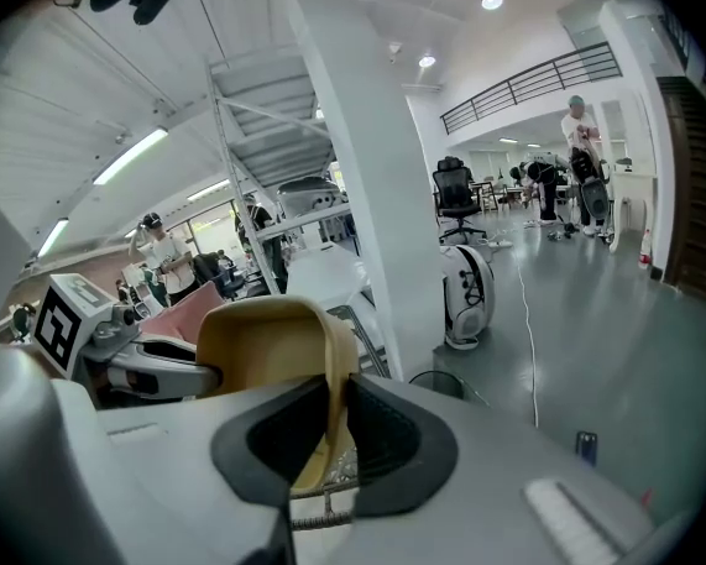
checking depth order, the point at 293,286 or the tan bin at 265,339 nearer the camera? The tan bin at 265,339 is closest.
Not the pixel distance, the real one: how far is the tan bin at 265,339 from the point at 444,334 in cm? My estimate is 84.0 cm.
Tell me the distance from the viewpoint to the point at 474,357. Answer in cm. Maybe 70.2 cm.
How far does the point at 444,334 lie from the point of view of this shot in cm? 80.5 cm from the camera.
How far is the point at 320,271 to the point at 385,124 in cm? Roughly 102.0 cm in a straight line.
